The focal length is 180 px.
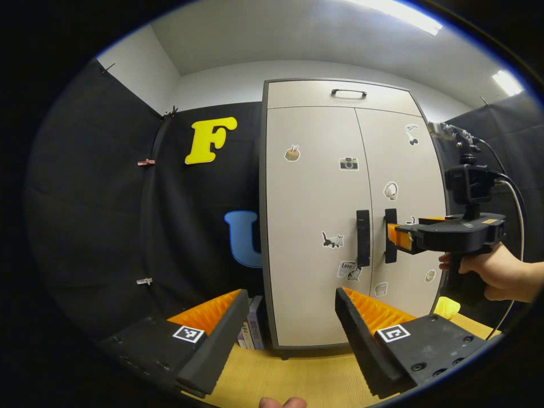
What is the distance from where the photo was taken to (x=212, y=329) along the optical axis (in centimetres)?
8.0

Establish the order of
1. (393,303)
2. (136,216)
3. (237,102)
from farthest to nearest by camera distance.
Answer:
(237,102) → (136,216) → (393,303)

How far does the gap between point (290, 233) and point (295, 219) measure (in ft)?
0.129

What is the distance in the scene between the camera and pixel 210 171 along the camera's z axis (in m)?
0.892

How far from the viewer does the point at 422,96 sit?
4.128 ft

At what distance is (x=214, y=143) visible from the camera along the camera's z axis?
0.912 m

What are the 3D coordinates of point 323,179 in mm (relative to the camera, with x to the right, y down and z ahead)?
(122, -67, 417)

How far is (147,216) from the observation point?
815 millimetres

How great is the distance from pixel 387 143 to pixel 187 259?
1.023m

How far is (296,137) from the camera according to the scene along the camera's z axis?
441mm

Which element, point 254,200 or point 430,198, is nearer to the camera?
point 430,198

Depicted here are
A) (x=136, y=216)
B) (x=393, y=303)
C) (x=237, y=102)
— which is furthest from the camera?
(x=237, y=102)

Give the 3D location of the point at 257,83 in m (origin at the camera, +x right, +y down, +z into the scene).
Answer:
(-0.153, -1.134, 1.187)

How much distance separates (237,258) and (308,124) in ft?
2.416

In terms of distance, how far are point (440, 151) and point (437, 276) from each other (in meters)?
0.436

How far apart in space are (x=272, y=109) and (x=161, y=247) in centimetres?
91.0

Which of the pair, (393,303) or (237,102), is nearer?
(393,303)

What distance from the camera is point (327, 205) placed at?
1.339 ft

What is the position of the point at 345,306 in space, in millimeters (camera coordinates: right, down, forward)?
(52, 86, 105)

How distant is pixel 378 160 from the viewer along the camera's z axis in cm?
39.9

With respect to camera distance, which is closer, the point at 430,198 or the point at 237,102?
the point at 430,198

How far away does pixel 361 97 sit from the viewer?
1.424 feet

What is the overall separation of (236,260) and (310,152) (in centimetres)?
68.8
